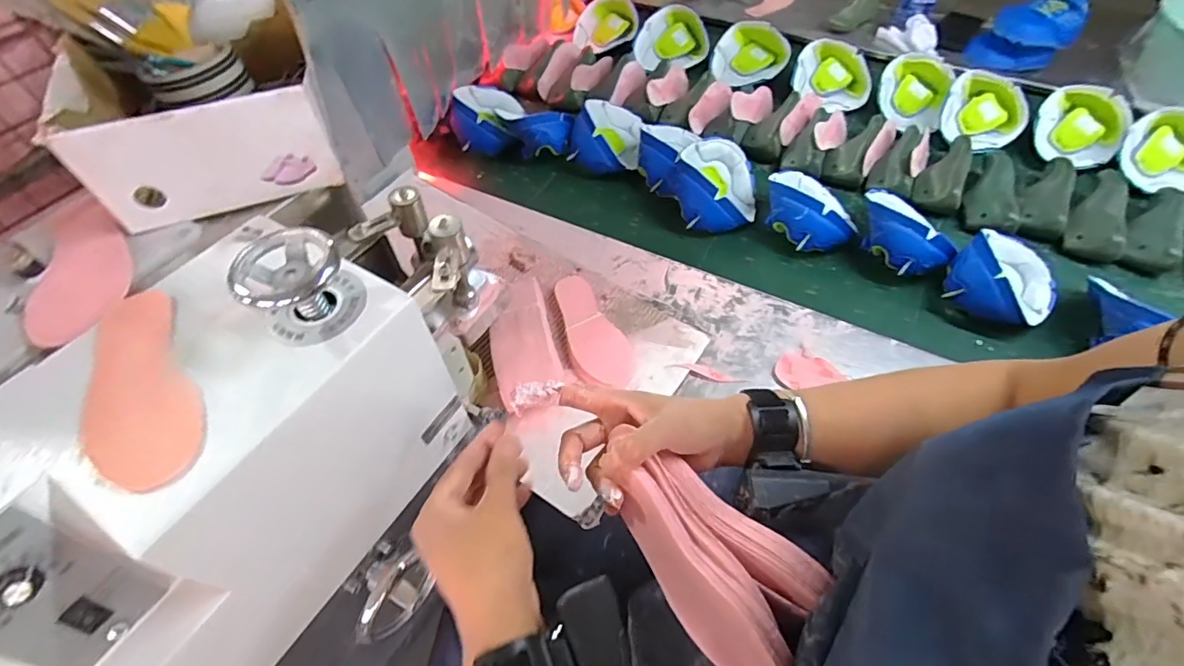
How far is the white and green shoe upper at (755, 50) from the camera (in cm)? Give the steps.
Edge pixels: (711, 54), (791, 54)
Actual span ~ 16.9 cm
Apparent span = 791 - 711 = 80 px
Focal length ~ 520 px
Distance from the camera = focal length * actual span / apparent span = 520 * 16.9 / 80 = 109.8 cm
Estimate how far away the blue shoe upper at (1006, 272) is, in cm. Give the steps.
Edge pixels: (951, 261), (1056, 301)
Actual span ~ 15.7 cm
Apparent span = sqrt((1056 - 951)**2 + (301 - 261)**2) = 112 px
Distance from the camera = focal length * actual span / apparent span = 520 * 15.7 / 112 = 72.9 cm
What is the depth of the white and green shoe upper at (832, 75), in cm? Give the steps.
Edge pixels: (791, 79), (871, 79)
Actual span ~ 16.3 cm
Apparent span = 871 - 791 = 80 px
Distance from the camera = focal length * actual span / apparent span = 520 * 16.3 / 80 = 106.0 cm
